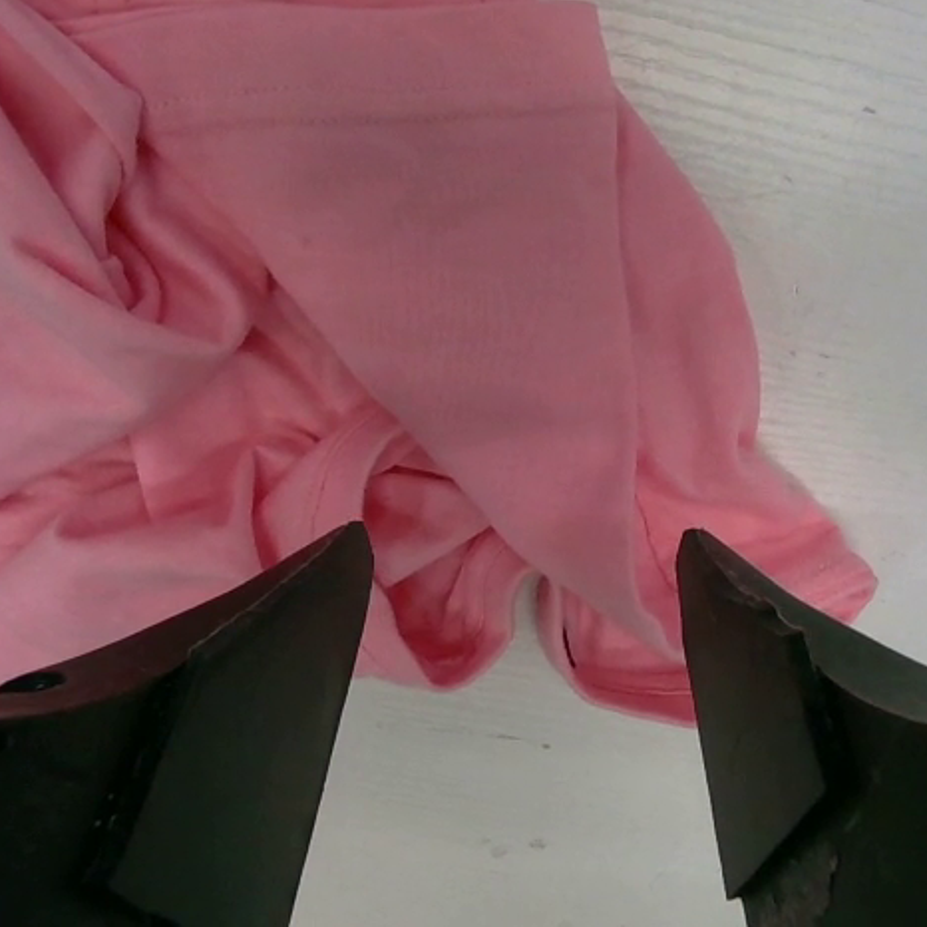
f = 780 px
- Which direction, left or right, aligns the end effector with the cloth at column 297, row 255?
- Left.
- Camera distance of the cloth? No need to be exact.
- Its depth is about 18 centimeters.
